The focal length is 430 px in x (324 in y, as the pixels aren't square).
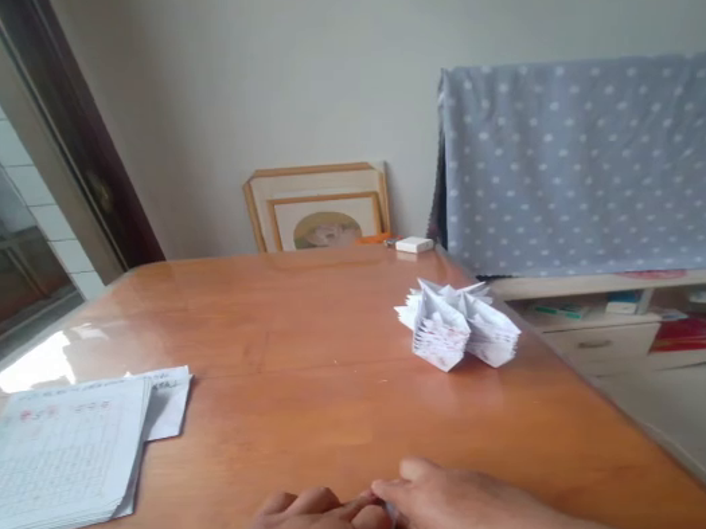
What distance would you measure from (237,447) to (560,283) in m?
1.420

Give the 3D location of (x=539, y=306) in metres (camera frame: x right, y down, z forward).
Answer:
(0.698, 0.215, 1.570)

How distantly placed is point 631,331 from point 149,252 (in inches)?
65.44

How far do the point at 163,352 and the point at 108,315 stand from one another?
270 millimetres

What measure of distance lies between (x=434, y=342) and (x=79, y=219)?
3.999ft

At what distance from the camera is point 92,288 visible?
1.431 metres

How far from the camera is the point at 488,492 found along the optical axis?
0.231m

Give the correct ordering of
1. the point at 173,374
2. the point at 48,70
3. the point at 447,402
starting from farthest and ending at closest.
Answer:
the point at 48,70, the point at 173,374, the point at 447,402

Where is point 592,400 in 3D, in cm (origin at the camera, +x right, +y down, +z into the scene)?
(25.9, 19.4, 42.3)

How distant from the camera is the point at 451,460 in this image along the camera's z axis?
13.81 inches

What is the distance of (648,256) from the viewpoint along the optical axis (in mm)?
1570

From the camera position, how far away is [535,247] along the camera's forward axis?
1.526 metres

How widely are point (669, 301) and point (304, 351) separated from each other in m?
1.890

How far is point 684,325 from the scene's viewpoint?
1.908 meters

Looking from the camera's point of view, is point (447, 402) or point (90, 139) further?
point (90, 139)

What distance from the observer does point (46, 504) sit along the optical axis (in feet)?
1.086

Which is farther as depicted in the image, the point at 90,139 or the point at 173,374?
the point at 90,139

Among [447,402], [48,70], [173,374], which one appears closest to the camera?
[447,402]

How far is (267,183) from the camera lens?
1.625m

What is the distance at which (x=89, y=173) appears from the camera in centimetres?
129.3

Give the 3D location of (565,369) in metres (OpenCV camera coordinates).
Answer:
(0.262, 0.170, 0.495)

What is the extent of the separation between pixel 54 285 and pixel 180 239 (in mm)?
2654
